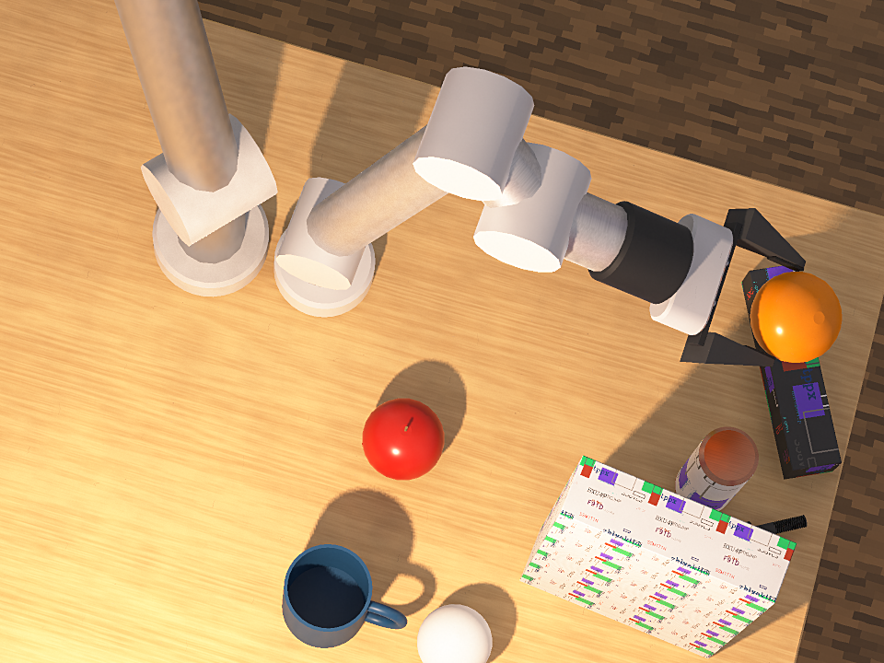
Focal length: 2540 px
What depth does the camera see the spot at pixel (791,586) at? Round it.
Answer: Approx. 232cm.
What's the as-the-crow-flies distance from the spot at pixel (628,107) to the can near (718,468)? Round it.
Answer: Approx. 127cm.
I'd like the distance from the camera to the mug near (331,598). Round it.
Answer: Approx. 228cm.
camera to the can near (718,468) distance pls
Round it.
Answer: Approx. 221cm.
Give me the depth of the ball near (454,636). Round it.
Answer: Approx. 222cm.
If you measured straight from the mug near (331,598) to the box near (656,559) with a ruler, what would you get? Round it.
Answer: Approx. 37cm.
